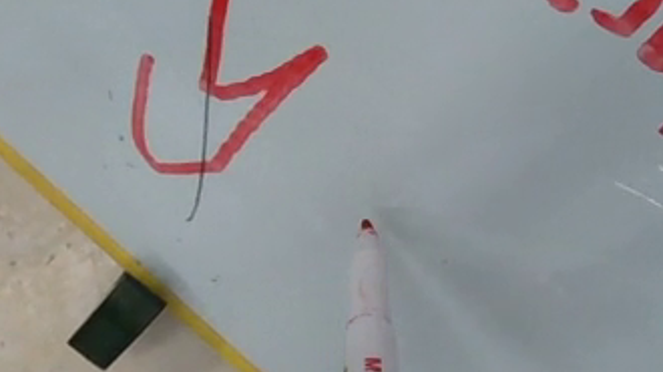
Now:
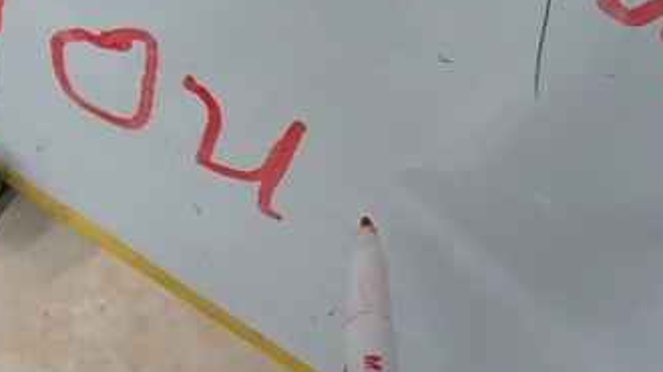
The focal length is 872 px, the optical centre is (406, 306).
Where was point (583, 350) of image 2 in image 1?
out of view
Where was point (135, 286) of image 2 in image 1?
out of view
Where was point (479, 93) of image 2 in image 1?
out of view
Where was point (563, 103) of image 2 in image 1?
out of view
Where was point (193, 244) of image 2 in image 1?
out of view
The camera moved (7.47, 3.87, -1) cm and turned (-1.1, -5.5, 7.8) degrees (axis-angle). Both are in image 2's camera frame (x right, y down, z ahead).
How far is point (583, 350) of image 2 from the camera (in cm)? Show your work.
In image 1: out of view, so can't triangulate
Estimated depth ≈ 21.0 cm
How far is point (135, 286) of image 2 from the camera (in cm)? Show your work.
In image 1: out of view, so can't triangulate
Estimated depth ≈ 28.2 cm
